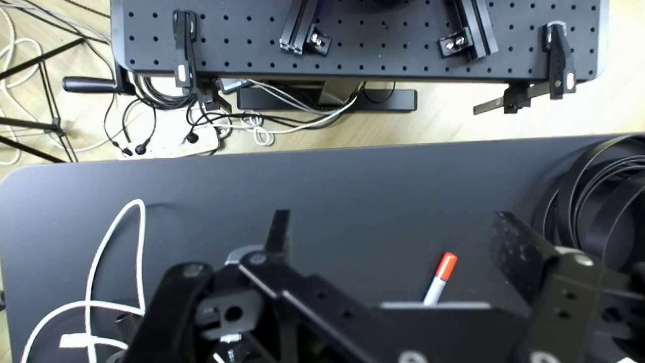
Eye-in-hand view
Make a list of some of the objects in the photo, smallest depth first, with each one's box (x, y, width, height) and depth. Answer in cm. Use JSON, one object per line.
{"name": "black clamp", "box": [173, 10, 24, 85], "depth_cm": 46.5}
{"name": "black clamp", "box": [279, 0, 53, 56], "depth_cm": 47.6}
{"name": "black clamp", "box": [437, 0, 61, 62], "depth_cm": 49.8}
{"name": "black clamp", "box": [473, 21, 104, 94], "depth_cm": 50.4}
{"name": "black coiled strap", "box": [534, 135, 111, 135], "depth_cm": 50.5}
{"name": "red and white marker", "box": [423, 253, 35, 53], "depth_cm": 52.1}
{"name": "black clamp", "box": [197, 79, 35, 35], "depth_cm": 54.7}
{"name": "white cable", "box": [0, 9, 42, 157], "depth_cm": 122.6}
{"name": "white power strip", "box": [118, 127, 102, 33], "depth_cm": 126.8}
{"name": "white cable", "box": [196, 97, 161, 49], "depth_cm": 130.0}

